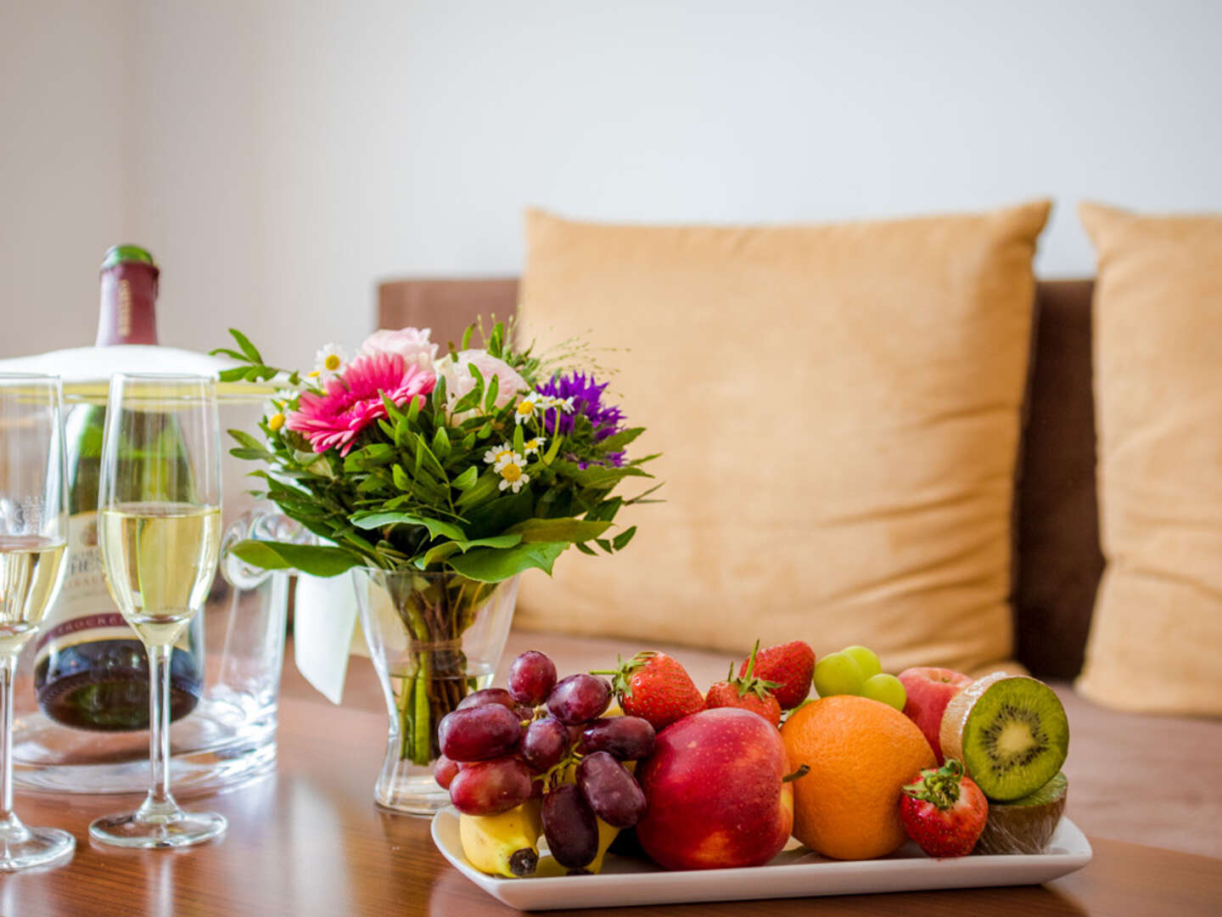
> Work out how far the flower bouquet is from the camera's viewpoint.
I'd estimate 99.7 centimetres.
> How far does the fruit platter lie from the point of view of this shot?
Depth: 89.9 centimetres.
> How far away does the spot at (625, 304) sit from the point where this was shot?
Its depth is about 181.7 centimetres.
